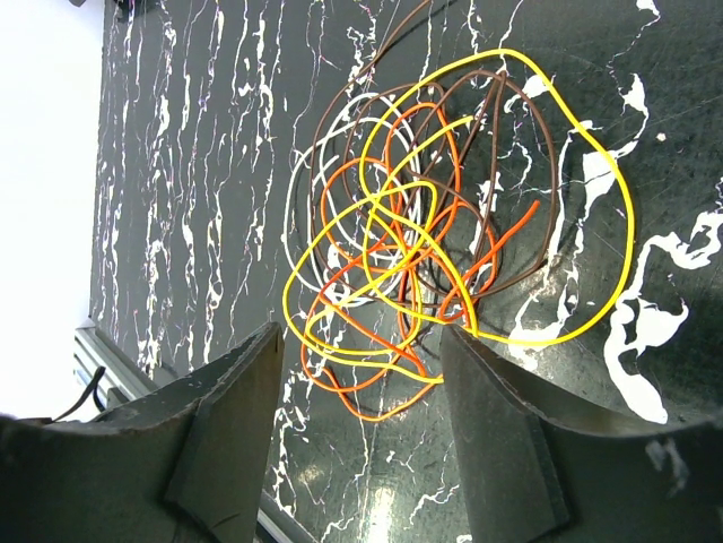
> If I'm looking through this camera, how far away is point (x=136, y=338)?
about 53.2cm
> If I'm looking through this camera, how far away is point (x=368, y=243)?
about 25.9cm
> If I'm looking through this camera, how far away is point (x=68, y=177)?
about 65.8cm
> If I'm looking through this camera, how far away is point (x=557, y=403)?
about 8.1cm
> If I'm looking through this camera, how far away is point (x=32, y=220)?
about 64.2cm
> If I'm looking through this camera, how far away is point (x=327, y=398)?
about 28.8cm
